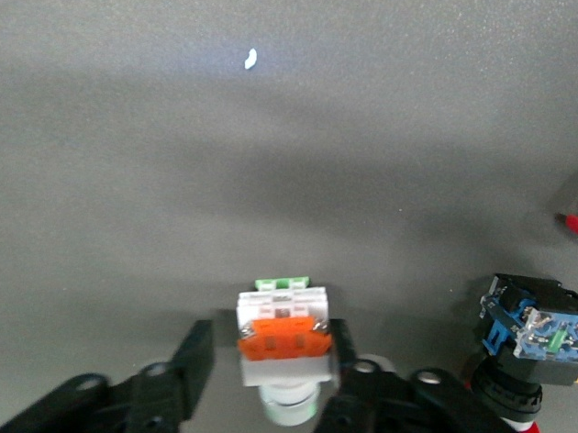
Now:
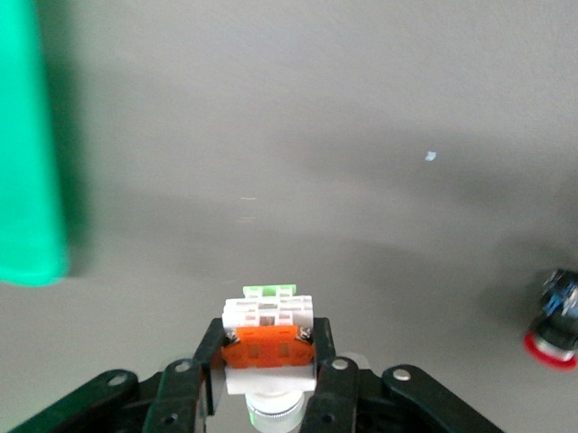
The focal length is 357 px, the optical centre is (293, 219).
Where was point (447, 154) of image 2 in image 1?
[286, 59]
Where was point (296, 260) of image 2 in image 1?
[50, 288]
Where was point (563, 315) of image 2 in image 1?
[517, 355]
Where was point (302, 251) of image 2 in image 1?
[55, 271]
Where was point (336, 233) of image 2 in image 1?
[109, 232]
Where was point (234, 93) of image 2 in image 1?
out of view
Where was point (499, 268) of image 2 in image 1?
[408, 278]
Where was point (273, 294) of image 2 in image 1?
moved
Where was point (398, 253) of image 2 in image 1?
[232, 263]
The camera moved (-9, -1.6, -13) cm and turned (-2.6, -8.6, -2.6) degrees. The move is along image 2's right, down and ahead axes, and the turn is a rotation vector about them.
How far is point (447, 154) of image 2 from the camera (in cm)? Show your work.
In image 1: (286, 59)
Lens distortion: small
With the camera's turn undone = (286, 59) rotated by (2.6, 8.6, 2.6) degrees = (348, 38)
Shift in y = 38 − 154 = -116 px
Pixels from centre = 38 − 219 = -181 px
Depth = (focal length × move down − pixels from centre × move ahead) ÷ shift = (357 × (-1.6) − (-181) × (-13)) ÷ (-116) = (-571.2 − 2353) ÷ (-116) = -2924.2 ÷ (-116) = 25.2 cm
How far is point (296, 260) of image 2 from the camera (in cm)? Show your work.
In image 1: (50, 288)
Lens distortion: small
With the camera's turn undone = (50, 288) rotated by (2.6, 8.6, 2.6) degrees = (121, 257)
Shift in x = 121 − 296 = -175 px
Pixels from centre = 121 − 293 = -172 px
Depth = (focal length × move right − pixels from centre × move ahead) ÷ shift = (357 × (-9) − (-172) × (-13)) ÷ (-175) = (-3213 − 2236) ÷ (-175) = -5449 ÷ (-175) = 31.1 cm
